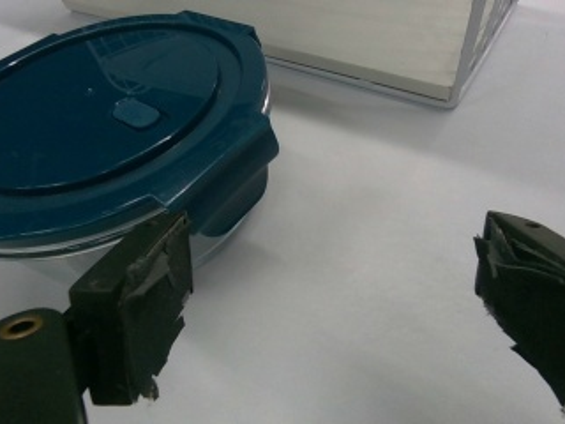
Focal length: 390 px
relative depth point (405, 121) wrt the lid located at (87, 113) = 76 mm.
point (361, 294) range from camera = 169 mm.
estimated depth of point (112, 366) = 68 mm.
camera-to-point (564, 184) distance = 189 mm.
point (532, 83) depth value = 239 mm.
estimated depth of point (99, 283) = 67 mm.
the lid located at (87, 113) to point (99, 283) dist = 113 mm.
depth to point (108, 218) = 122 mm.
